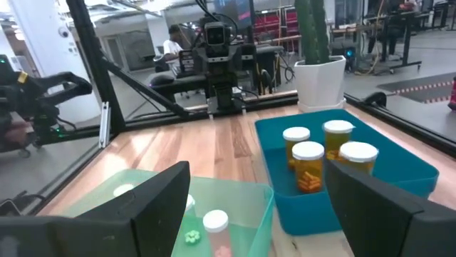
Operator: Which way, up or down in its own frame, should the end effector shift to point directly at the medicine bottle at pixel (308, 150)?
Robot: down
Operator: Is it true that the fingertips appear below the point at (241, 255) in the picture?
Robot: no
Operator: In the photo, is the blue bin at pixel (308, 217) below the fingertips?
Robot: yes
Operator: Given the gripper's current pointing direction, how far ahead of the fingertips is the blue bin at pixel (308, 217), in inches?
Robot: 4.7 inches
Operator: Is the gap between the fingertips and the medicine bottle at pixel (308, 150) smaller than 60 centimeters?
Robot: yes
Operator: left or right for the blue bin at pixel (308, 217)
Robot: right
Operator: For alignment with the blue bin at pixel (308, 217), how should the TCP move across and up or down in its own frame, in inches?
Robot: right 3.1 inches / down 5.1 inches
